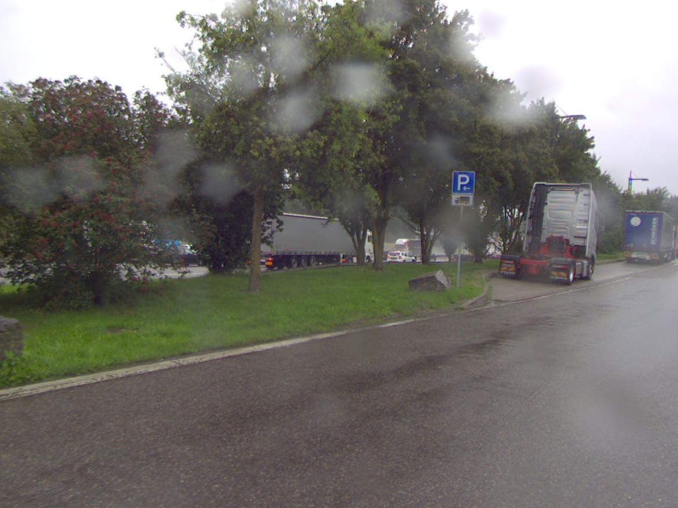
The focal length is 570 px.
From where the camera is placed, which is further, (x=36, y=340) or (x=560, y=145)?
(x=560, y=145)

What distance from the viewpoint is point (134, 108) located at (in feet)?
36.5

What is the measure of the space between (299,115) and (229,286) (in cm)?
391

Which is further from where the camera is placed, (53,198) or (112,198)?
(53,198)

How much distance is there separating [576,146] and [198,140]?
96.8 ft

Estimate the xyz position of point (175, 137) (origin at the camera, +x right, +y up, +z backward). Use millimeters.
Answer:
(-3561, 2441, -12109)

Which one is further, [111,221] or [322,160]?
[322,160]

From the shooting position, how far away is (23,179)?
899cm

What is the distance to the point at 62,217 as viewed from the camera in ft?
30.6

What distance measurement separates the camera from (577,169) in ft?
118

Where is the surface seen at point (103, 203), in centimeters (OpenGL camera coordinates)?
(-407, 83, -952)

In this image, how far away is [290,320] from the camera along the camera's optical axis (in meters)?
9.25

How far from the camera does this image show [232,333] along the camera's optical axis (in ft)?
26.2

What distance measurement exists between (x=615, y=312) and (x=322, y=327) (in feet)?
146

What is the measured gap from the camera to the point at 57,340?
6.59 meters

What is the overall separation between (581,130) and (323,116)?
101ft

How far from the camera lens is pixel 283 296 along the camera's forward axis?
1154 centimetres

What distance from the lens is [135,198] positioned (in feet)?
33.7

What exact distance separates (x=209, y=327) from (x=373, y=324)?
9.42ft

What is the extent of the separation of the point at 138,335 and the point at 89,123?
15.0ft

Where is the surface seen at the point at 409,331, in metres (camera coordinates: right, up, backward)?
(1.09, -1.16, -8.95)

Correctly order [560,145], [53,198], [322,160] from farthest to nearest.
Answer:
[560,145] > [322,160] > [53,198]

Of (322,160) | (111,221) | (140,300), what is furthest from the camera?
(322,160)
